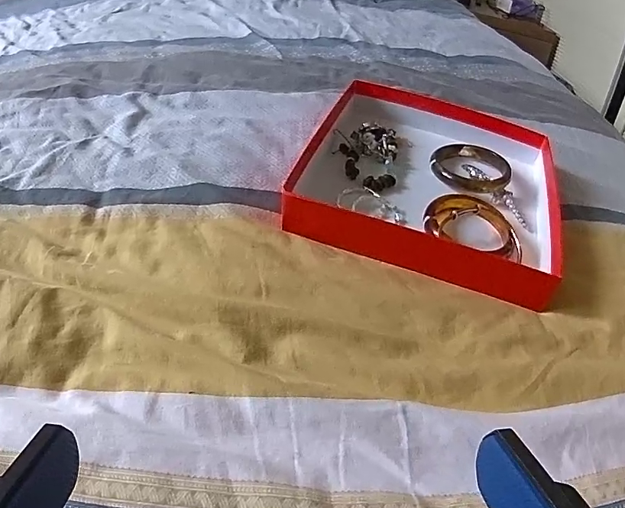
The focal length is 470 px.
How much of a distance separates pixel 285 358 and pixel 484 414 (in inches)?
4.61

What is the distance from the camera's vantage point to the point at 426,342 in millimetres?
276

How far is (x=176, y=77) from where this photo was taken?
534 millimetres

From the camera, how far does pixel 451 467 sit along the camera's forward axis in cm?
21.2

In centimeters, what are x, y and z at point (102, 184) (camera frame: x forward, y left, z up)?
(36.6, 17.5, 6.1)

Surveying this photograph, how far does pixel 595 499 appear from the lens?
0.192m

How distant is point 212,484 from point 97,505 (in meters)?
0.055

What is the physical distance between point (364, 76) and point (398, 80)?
0.141ft

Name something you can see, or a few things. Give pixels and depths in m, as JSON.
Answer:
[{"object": "bed", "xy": [131, 279], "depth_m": 0.290}, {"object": "red tray", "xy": [421, 244], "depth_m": 0.310}]

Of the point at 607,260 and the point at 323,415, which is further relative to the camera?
the point at 607,260

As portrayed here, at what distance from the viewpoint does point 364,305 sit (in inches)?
11.56

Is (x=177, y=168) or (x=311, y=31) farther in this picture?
(x=311, y=31)

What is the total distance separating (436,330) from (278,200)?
159 mm

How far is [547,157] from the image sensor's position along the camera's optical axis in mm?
405

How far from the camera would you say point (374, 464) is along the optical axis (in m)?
0.213

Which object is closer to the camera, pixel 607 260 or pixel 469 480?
pixel 469 480

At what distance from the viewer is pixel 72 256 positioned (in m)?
0.302

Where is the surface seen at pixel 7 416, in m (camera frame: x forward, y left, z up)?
(0.201, 0.161, -0.084)
